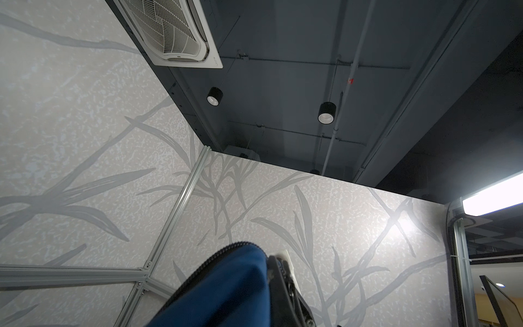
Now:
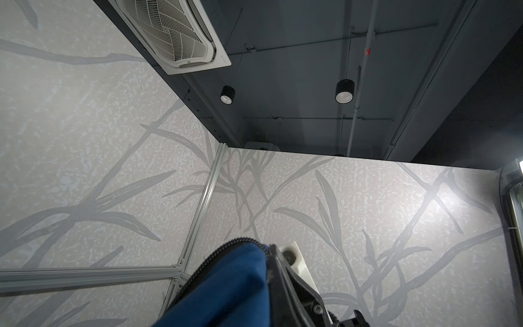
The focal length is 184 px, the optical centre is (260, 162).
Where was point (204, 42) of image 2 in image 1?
[198, 40]
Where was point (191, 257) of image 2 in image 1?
[160, 260]
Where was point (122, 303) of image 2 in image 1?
[76, 307]
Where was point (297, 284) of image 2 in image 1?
moved
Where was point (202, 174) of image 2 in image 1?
[182, 175]
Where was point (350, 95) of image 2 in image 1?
[331, 117]
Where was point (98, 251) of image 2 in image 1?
[57, 248]
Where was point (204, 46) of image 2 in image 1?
[197, 44]
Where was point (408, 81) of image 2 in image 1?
[382, 112]
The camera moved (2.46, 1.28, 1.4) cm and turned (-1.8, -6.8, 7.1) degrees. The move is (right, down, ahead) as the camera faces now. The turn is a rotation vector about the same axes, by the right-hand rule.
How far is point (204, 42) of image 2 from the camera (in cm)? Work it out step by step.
Same point in image 1: (198, 40)
Lens distortion: small, but non-square pixels can throw off triangulation
Depth ≈ 180.8 cm
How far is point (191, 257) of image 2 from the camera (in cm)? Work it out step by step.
Same point in image 1: (160, 260)
Lens distortion: small, but non-square pixels can throw off triangulation
Depth ≈ 78.0 cm
